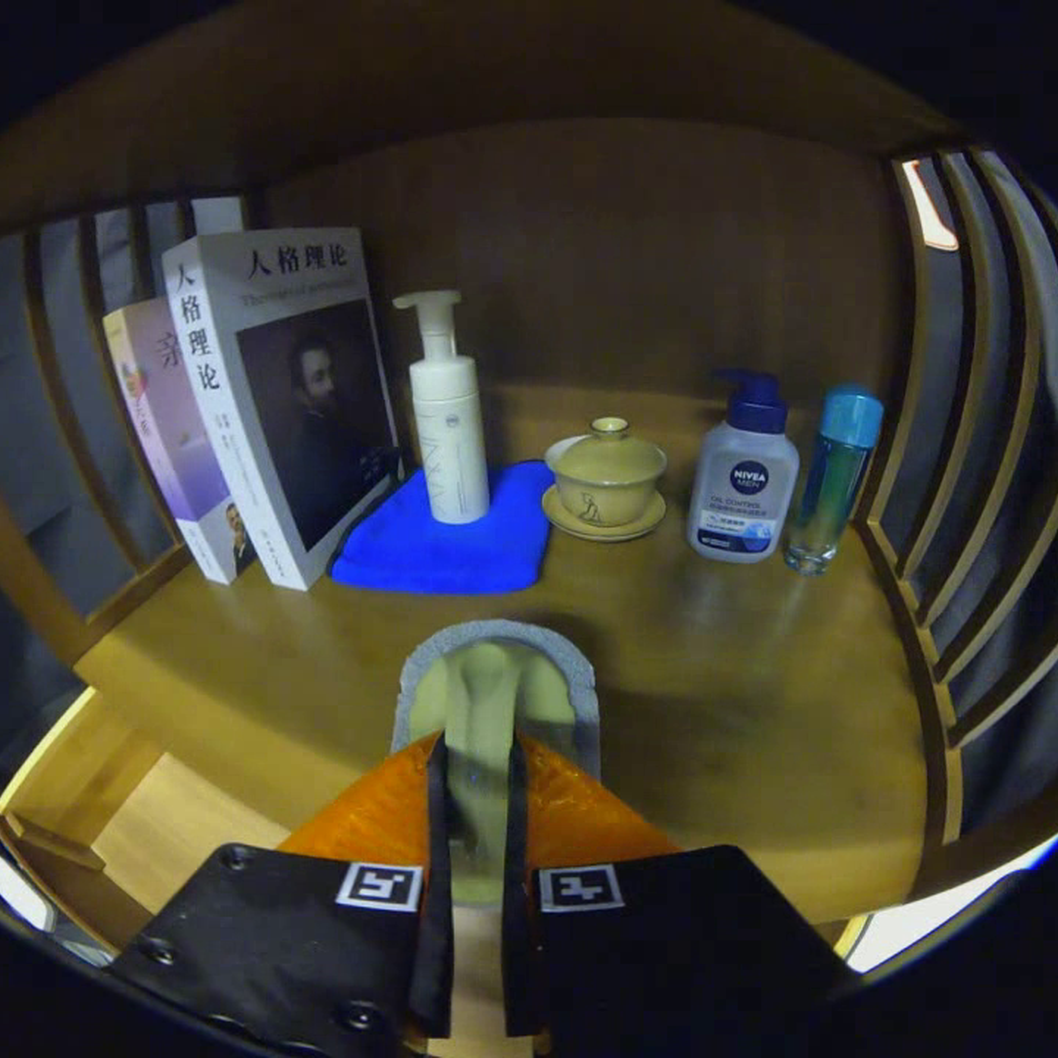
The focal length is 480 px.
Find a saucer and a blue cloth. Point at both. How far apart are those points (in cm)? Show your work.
Saucer: at (606, 534), depth: about 31.6 cm
Blue cloth: at (416, 556), depth: about 30.6 cm
Difference in the image plane: about 12.6 cm
Depth difference = 31.6 - 30.6 = 1.0 cm
Distance = sqrt(difference in the image plane^2 + depth difference^2) = sqrt(12.6^2 + 1.0^2) = 12.6 cm
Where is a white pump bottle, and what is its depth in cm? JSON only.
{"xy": [443, 376], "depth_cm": 28.3}
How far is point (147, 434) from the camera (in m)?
0.252
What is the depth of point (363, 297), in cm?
31.9
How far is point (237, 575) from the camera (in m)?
0.336
